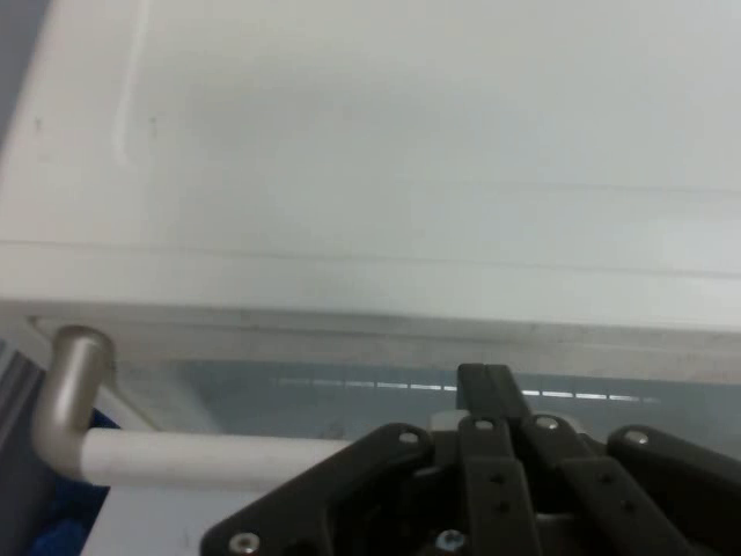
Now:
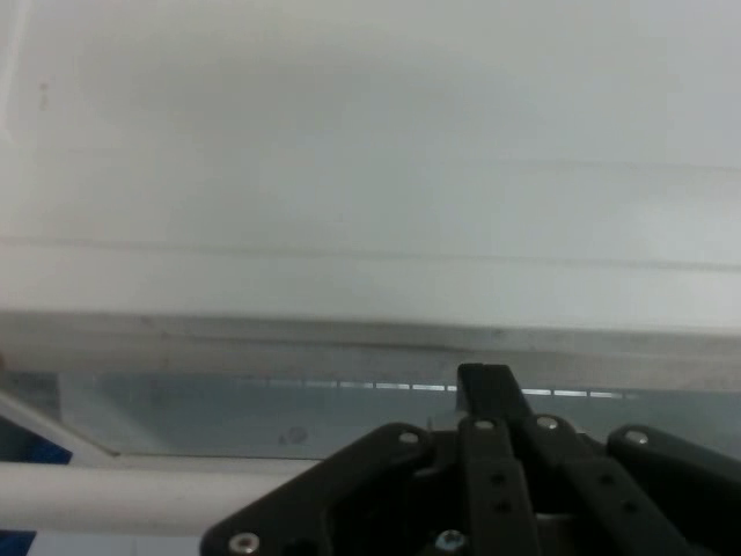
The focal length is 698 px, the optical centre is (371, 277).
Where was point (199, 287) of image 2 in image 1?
[286, 285]
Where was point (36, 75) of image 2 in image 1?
[147, 108]
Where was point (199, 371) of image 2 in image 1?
[279, 357]
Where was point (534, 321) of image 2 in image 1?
[565, 316]
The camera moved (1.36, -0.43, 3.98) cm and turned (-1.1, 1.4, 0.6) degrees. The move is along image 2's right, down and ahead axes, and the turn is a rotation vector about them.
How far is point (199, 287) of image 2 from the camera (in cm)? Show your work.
In image 1: (286, 285)
Lens distortion: small
With the camera's turn undone = (286, 285) rotated by (1.1, -1.4, -0.6) degrees = (269, 273)
Parallax in x = 269 - 199 = 70 px
Pixels from centre = 269 - 371 = -102 px
Depth = (focal length × move right - pixels from centre × move ahead) / parallax = (698 × 1.36 - (-102) × 3.98) / 70 = (949.28 - (-405.96)) / 70 = 1355.24 / 70 = 19.4 cm
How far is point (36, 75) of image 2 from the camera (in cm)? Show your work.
In image 1: (147, 108)
Lens distortion: small
With the camera's turn undone = (147, 108) rotated by (1.1, -1.4, -0.6) degrees = (125, 95)
Parallax in x = 125 - 36 = 89 px
Pixels from centre = 125 - 371 = -246 px
Depth = (focal length × move right - pixels from centre × move ahead) / parallax = (698 × 1.36 - (-246) × 3.98) / 89 = (949.28 - (-979.08)) / 89 = 1928.36 / 89 = 21.7 cm
